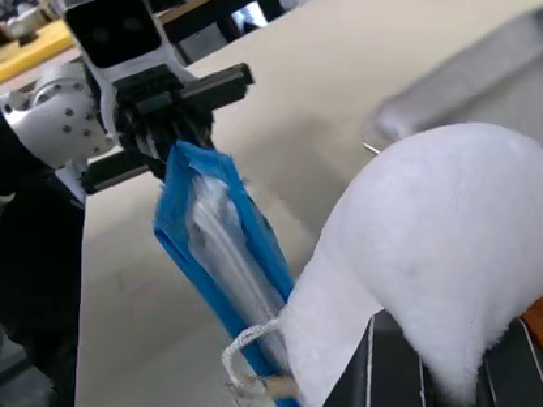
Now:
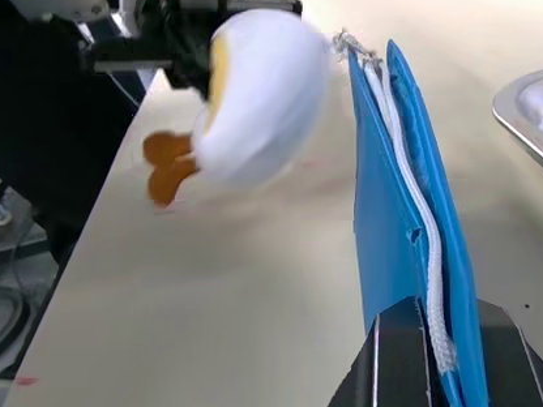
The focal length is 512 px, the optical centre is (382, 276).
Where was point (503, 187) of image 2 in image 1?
hidden
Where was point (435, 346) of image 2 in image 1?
moved
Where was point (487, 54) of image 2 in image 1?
[352, 86]
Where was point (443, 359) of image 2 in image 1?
moved
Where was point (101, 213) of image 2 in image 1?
[87, 313]
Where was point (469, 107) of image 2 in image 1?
[347, 138]
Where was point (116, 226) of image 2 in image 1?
[104, 318]
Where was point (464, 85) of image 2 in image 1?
[339, 120]
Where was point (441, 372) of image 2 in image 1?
on the gripper
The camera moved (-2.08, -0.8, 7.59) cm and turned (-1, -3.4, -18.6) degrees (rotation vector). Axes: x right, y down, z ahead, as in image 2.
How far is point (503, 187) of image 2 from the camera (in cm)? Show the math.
In image 1: hidden, so can't triangulate
Estimated depth ≈ 23.7 cm
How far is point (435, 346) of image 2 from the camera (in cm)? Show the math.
In image 1: it moved, so can't triangulate
Estimated depth ≈ 7.2 cm
